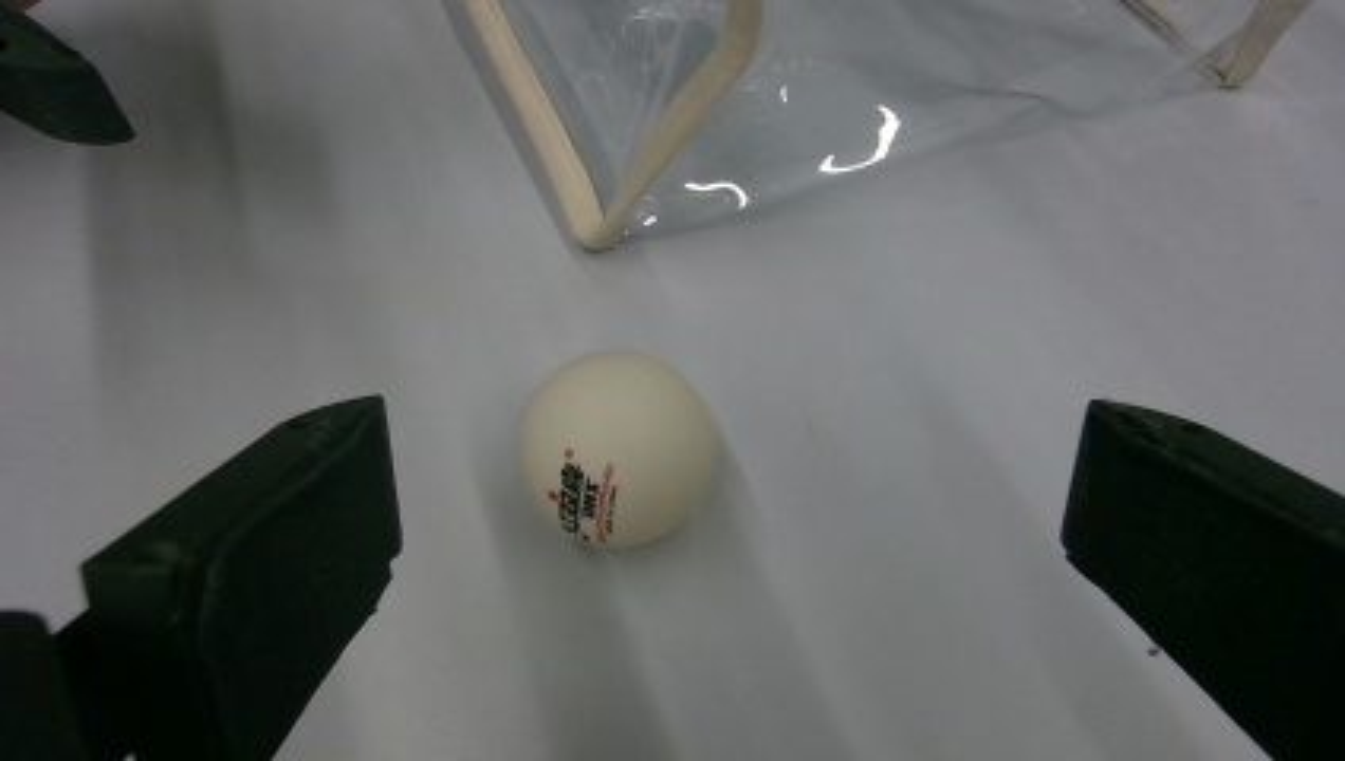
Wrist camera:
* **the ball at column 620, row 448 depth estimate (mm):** 123
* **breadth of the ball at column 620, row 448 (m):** 0.038
